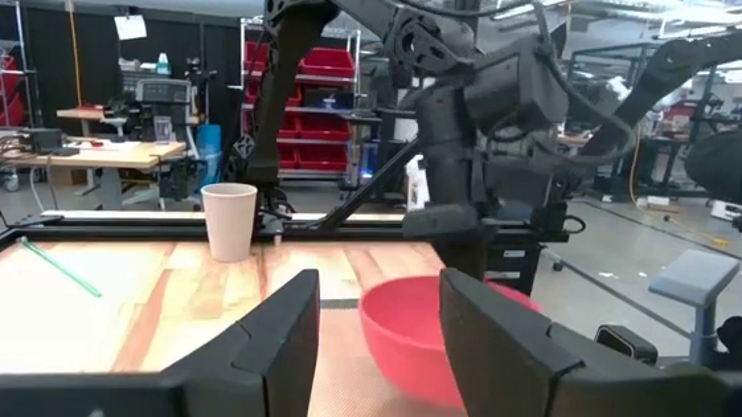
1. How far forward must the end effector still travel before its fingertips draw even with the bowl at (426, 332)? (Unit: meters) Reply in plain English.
The bowl at (426, 332) lies ahead of the gripper tips, along the gripper axis, by 0.251 meters.
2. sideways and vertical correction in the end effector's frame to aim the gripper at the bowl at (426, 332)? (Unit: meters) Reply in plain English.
Aligning the claw with the bowl at (426, 332) in gripper coordinates takes 0.068 meters to the right and 0.188 meters down.
